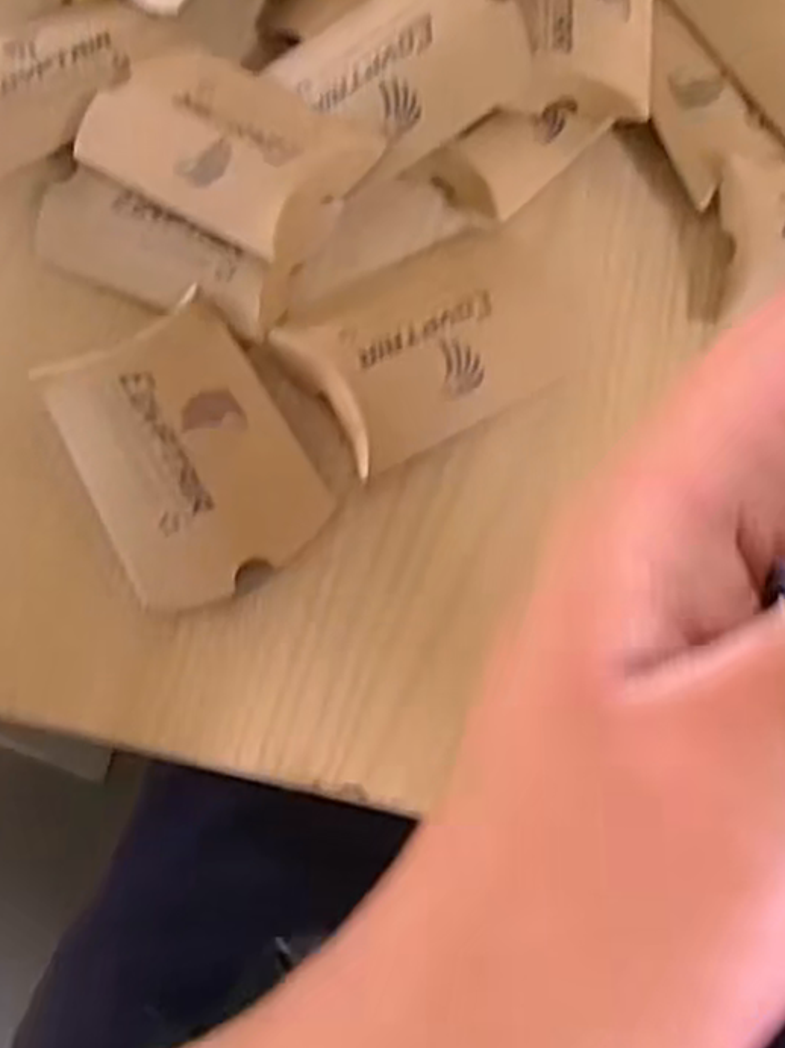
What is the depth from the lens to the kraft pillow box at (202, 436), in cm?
30.2
